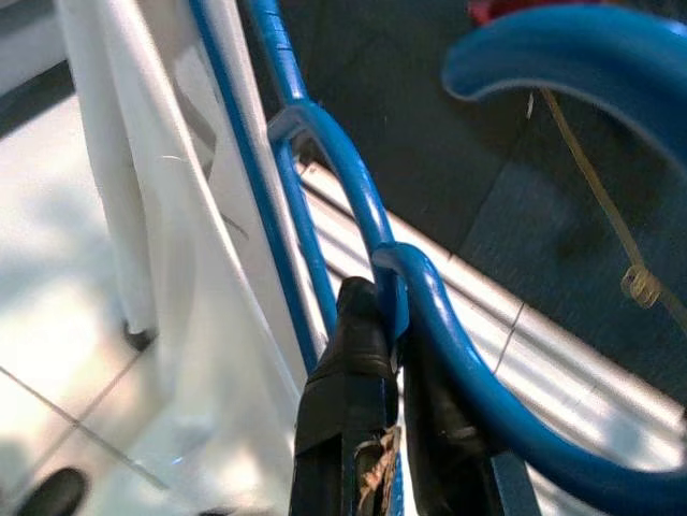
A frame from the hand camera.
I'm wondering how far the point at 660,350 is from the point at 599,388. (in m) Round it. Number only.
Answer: 0.19
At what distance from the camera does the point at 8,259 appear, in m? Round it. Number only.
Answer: 0.71
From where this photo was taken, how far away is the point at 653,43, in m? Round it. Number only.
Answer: 0.07
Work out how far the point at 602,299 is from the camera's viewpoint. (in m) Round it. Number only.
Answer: 0.95
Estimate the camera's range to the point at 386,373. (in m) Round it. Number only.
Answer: 0.07
